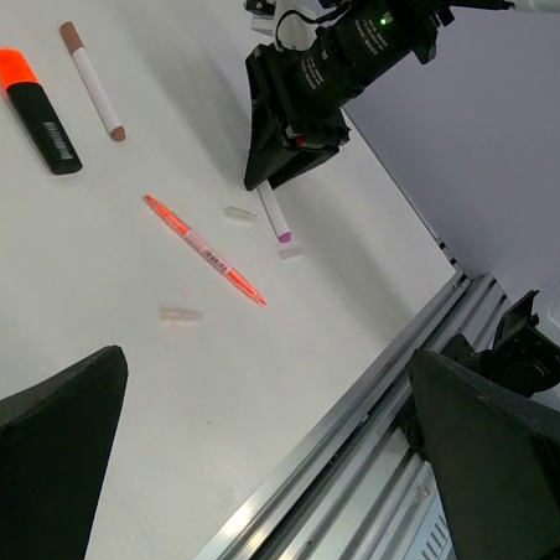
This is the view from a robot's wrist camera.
In the pointing direction, the distance still to close between the jaws and the orange-red pen seen at <165, 213> is 236 millimeters.
Relative to the camera, the white pen seen at <112, 123> sits at a depth of 408 millimeters.
Relative to the end effector, the orange-red pen seen at <165, 213> falls on the left.
To reach the white pen seen at <112, 123>, the hand has to go left.
